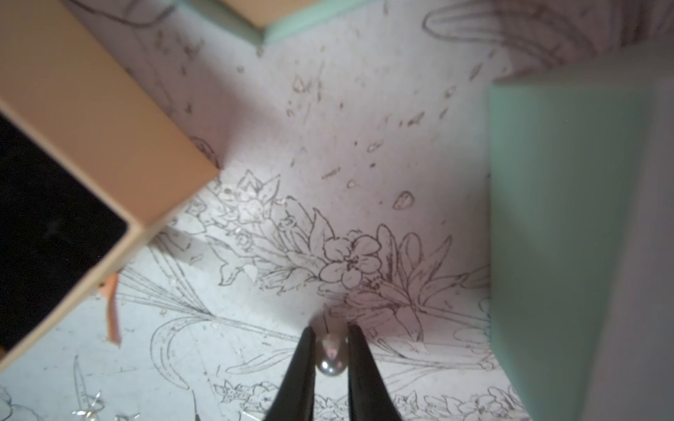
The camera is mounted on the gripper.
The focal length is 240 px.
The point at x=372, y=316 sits 9.3cm from the camera.
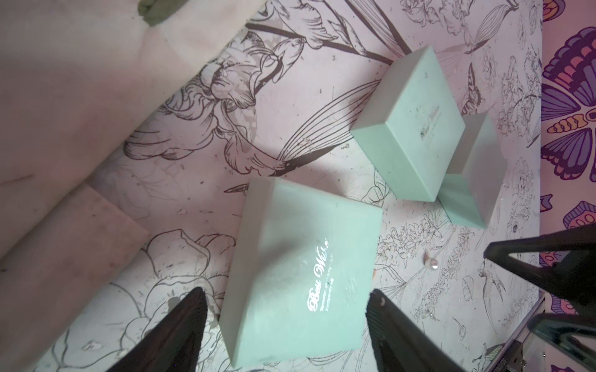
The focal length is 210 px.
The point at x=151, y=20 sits 10.1cm from the camera.
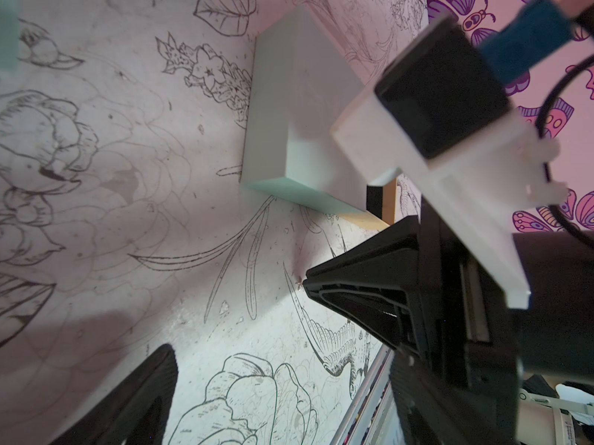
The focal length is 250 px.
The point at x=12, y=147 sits 7.6cm from the camera.
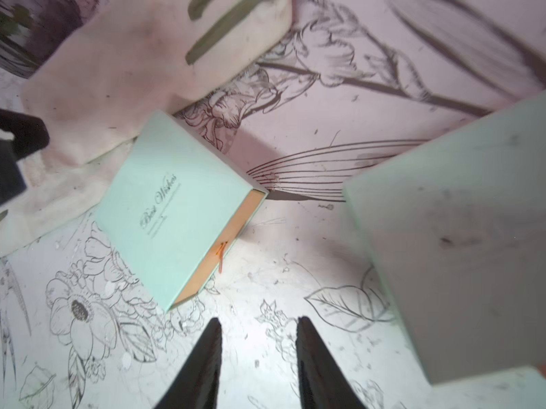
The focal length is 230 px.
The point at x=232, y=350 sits 16.5cm from the camera.
